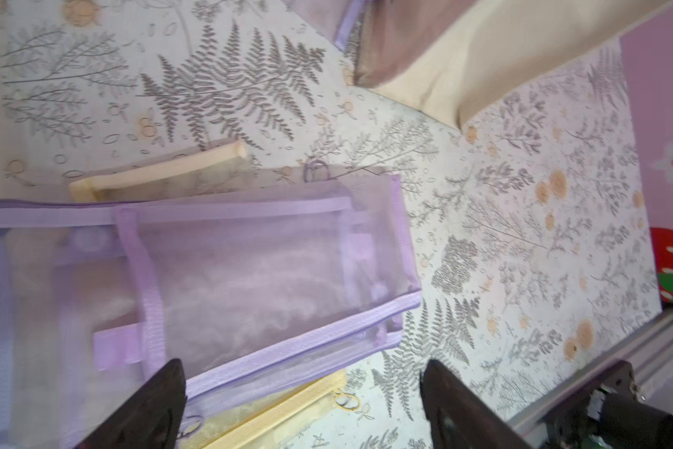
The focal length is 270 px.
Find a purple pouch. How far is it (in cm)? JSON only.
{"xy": [264, 285], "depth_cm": 20.3}
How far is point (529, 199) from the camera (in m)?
0.35
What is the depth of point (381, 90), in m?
0.27
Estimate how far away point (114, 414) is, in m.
0.07
